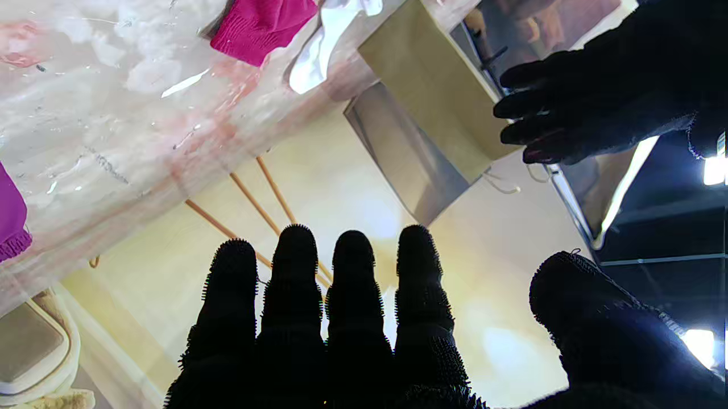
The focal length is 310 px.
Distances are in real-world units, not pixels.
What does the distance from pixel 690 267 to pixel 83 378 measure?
3566 mm

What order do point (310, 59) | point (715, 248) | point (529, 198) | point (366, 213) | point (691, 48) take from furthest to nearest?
point (715, 248) > point (529, 198) > point (366, 213) > point (310, 59) > point (691, 48)

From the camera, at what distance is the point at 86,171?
26.7 centimetres

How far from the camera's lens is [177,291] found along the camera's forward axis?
55.9 centimetres

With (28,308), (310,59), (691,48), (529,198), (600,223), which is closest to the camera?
(691,48)

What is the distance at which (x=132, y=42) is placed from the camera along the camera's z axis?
0.605 ft

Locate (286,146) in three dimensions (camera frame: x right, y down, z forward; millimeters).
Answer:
(-162, -138, 695)

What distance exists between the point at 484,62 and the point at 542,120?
3.354ft

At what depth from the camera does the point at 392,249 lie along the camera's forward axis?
30.59 inches

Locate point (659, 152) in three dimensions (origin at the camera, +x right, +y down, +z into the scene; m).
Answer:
(2.716, -0.504, 2.772)

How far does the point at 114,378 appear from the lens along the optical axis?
19.15 inches

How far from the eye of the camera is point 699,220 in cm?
246.3

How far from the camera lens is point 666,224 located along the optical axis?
8.561 feet

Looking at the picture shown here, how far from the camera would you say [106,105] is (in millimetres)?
214

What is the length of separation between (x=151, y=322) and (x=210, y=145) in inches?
13.48

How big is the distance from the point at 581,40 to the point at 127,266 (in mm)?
2170

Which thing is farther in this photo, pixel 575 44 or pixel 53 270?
pixel 575 44

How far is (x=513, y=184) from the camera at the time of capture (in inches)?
40.07

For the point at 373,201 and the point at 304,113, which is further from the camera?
the point at 373,201

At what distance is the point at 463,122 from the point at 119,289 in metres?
0.627

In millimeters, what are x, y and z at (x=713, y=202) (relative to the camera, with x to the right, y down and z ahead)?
(2835, -45, 2430)

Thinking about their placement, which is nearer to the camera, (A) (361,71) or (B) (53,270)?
(B) (53,270)

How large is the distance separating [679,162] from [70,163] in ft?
12.753
